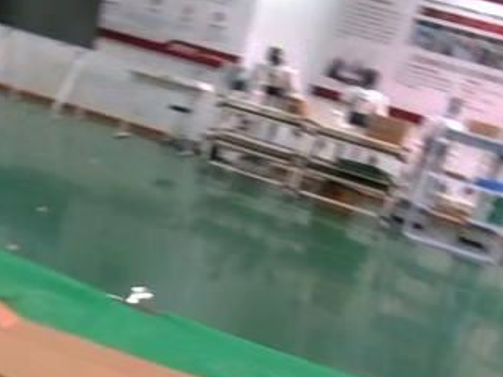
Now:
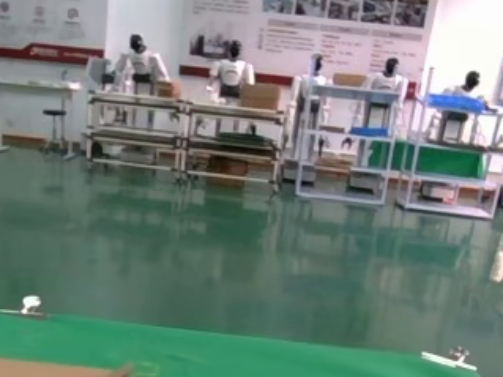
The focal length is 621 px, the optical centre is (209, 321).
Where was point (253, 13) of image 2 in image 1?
[397, 45]
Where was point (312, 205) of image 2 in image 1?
[418, 249]
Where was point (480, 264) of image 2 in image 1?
out of view
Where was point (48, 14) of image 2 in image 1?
[195, 14]
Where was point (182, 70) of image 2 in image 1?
[313, 89]
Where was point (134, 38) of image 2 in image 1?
[274, 51]
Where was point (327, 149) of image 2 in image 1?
[445, 195]
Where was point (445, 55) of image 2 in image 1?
out of view
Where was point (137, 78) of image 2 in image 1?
[268, 89]
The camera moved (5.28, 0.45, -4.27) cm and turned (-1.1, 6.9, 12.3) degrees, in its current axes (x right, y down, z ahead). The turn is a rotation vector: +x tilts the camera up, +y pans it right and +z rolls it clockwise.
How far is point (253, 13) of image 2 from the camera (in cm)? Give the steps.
In image 1: (397, 45)
Lens distortion: small
Without the rotation = (397, 45) rotated by (1.1, -6.9, -12.3) degrees = (257, 12)
Disparity in x = 257 − 253 = 4 px, too small to triangulate
Estimated depth ≈ 619.2 cm
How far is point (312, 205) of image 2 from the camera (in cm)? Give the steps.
In image 1: (418, 249)
Lens distortion: small
Without the rotation = (418, 249) rotated by (1.1, -6.9, -12.3) degrees = (318, 205)
Disparity in x = 318 − 312 = 6 px, too small to triangulate
Estimated depth ≈ 603.6 cm
